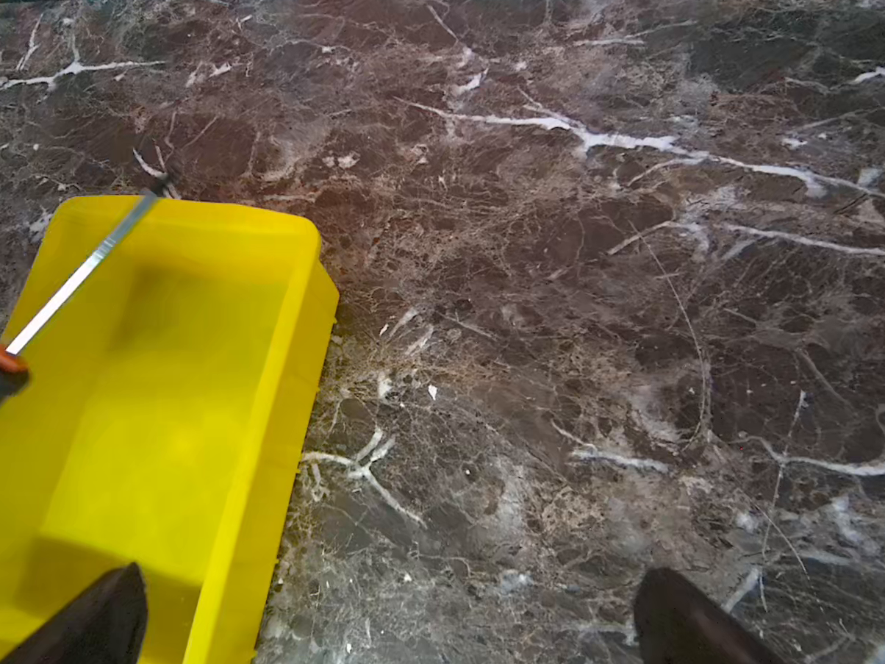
For alignment with the yellow bin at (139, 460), the direction of travel is left.
To be level with the yellow bin, the gripper must still advance 17.8 centimetres.
